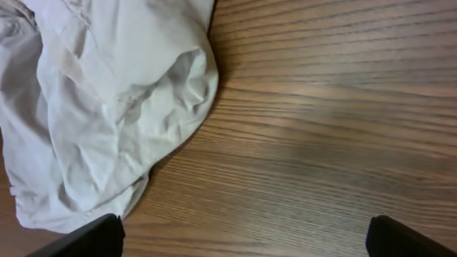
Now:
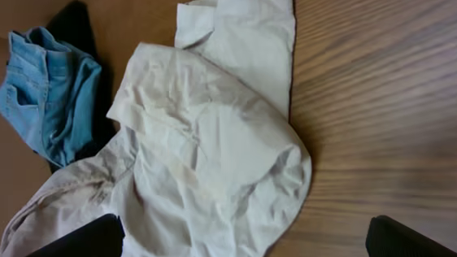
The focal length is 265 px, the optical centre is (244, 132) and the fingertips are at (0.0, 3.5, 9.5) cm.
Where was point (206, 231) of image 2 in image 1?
[84, 131]
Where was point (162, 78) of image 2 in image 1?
out of view
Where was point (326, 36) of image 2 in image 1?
out of view
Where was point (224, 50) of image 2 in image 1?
out of view
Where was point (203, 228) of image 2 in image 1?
[81, 128]
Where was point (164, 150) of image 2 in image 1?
[44, 24]
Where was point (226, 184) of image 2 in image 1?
[116, 81]
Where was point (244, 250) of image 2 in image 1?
[126, 158]
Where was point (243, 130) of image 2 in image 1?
[146, 18]
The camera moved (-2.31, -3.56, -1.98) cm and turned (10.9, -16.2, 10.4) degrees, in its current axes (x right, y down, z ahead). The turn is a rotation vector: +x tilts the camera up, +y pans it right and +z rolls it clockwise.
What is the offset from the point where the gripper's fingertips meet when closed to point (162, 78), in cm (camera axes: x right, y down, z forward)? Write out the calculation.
In image 1: out of view, so can't triangulate
Depth by eye ~ 30.7 cm
Right of the camera = (x - centre x) * depth / focal length = (162 - 244) * 30.7 / 265 = -9.5 cm
Down from the camera = (y - centre y) * depth / focal length = (78 - 132) * 30.7 / 265 = -6.3 cm
Offset = (right, down, depth) - fingertips = (-9.5, -6.3, 30.7) - (0.0, 3.5, 9.5) = (-9.5, -9.8, 21.2) cm
Between the fingers? no
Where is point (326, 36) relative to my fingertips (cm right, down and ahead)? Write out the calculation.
In image 1: out of view, so can't triangulate
Depth by eye ~ 26.8 cm
Right of the camera = (x - centre x) * depth / focal length = (326 - 244) * 26.8 / 265 = 8.3 cm
Down from the camera = (y - centre y) * depth / focal length = (36 - 132) * 26.8 / 265 = -9.7 cm
Offset = (right, down, depth) - fingertips = (8.3, -9.7, 26.8) - (0.0, 3.5, 9.5) = (8.3, -13.2, 17.3) cm
Between the fingers? no
